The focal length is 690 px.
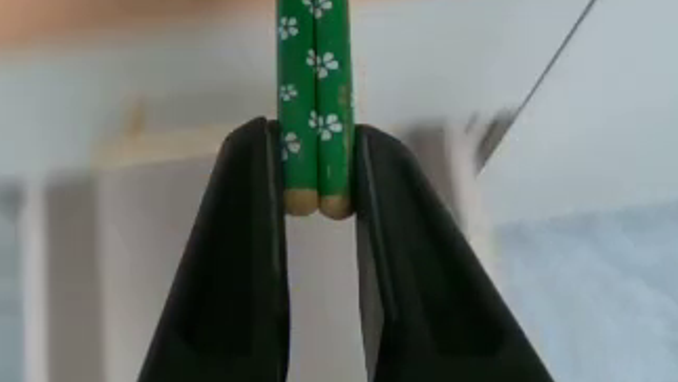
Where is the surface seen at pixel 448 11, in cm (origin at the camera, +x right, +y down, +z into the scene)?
(5.7, -9.7, 37.1)

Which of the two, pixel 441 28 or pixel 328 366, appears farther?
pixel 328 366

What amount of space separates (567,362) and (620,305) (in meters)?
0.111

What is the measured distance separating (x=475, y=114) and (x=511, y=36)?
14.0 centimetres

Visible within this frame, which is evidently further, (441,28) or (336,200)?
(441,28)

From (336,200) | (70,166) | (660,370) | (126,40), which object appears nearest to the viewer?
(336,200)

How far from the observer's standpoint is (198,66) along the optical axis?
372 millimetres

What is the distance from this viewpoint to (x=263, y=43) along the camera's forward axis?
362mm

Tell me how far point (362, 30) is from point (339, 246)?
1.004 ft

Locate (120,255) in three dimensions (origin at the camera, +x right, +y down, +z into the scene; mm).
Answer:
(-210, 61, 641)

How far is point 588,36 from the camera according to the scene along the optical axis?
45.3 cm

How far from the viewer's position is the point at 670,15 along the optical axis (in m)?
0.446

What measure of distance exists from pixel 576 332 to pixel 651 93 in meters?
0.526

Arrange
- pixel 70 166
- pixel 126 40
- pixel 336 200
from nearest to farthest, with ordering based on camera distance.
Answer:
pixel 336 200, pixel 126 40, pixel 70 166

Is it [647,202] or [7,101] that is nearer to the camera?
[7,101]

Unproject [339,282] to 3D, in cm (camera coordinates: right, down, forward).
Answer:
(-0.2, 8.4, 64.3)

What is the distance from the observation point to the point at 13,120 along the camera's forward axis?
0.402 meters

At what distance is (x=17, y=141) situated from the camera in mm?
434

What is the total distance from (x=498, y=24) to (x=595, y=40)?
0.302 feet

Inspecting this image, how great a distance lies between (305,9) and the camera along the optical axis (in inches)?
5.04

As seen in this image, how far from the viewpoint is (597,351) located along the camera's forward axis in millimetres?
1023

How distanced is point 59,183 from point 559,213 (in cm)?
73.2

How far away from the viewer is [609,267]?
40.91 inches
